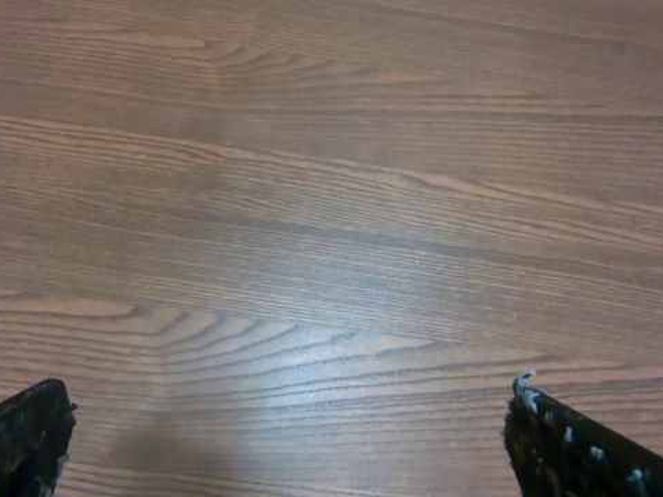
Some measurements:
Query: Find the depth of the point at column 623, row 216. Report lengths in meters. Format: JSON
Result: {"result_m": 0.475}
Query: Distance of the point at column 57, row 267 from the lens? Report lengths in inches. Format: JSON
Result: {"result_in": 13.9}
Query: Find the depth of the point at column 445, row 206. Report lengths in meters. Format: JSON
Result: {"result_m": 0.441}
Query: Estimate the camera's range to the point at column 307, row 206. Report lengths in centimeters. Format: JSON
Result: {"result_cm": 41.5}
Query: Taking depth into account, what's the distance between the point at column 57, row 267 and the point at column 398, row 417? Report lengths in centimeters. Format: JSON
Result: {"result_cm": 30.7}
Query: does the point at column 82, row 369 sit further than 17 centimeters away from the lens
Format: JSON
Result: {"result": true}
